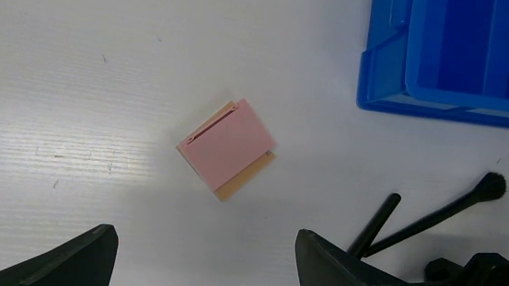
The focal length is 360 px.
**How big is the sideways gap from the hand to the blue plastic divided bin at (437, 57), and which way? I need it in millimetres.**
227 mm to the right.

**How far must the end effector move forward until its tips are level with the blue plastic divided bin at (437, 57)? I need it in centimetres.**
Around 25.9 cm forward.

